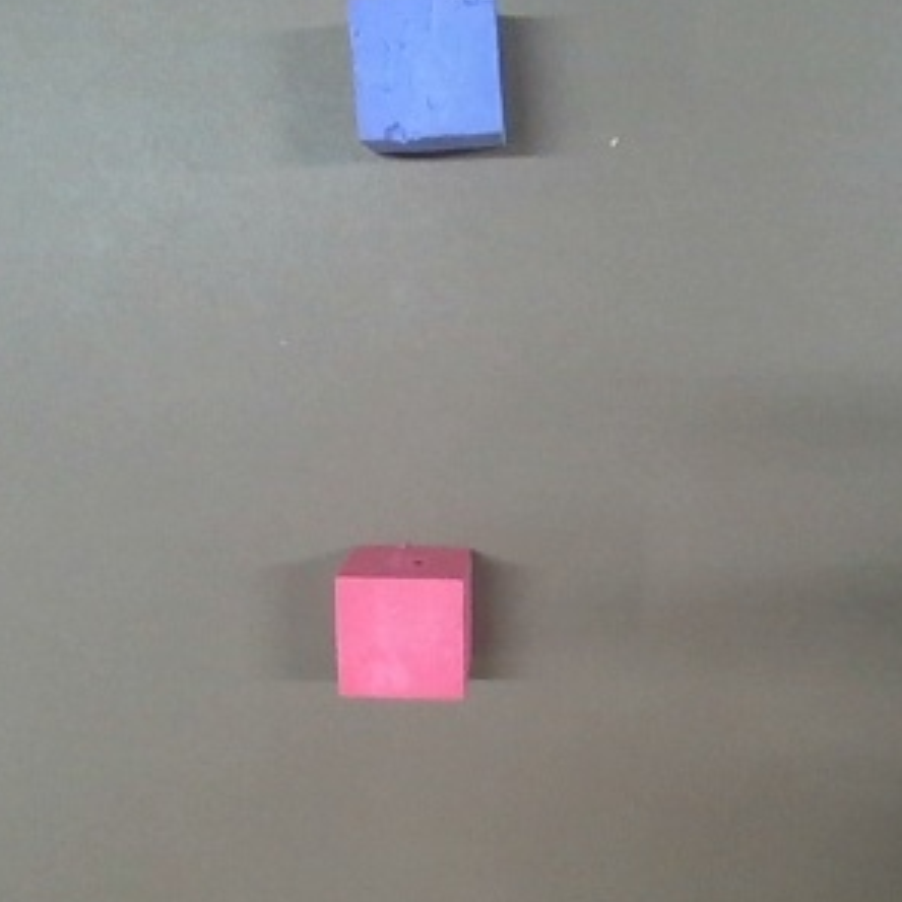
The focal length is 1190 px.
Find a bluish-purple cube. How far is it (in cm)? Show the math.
Location: (422, 44)
Endpoints: (356, 76), (499, 64)
Span in pixels = √((499 - 356)² + (76 - 64)²) = 144 px
Physical span ≈ 6.0 cm
Depth = focal length · physical span / span in pixels = 1190 · 6.0 / 144 = 49.6 cm
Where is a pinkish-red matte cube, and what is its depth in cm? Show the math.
Location: (403, 592)
Endpoints: (403, 546), (403, 696)
Span in pixels = 696 - 546 = 150 px
Physical span ≈ 7.3 cm
Depth = focal length · physical span / span in pixels = 1190 · 7.3 / 150 = 57.9 cm
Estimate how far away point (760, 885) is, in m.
0.64
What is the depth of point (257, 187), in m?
0.56
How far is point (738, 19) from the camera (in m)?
0.54
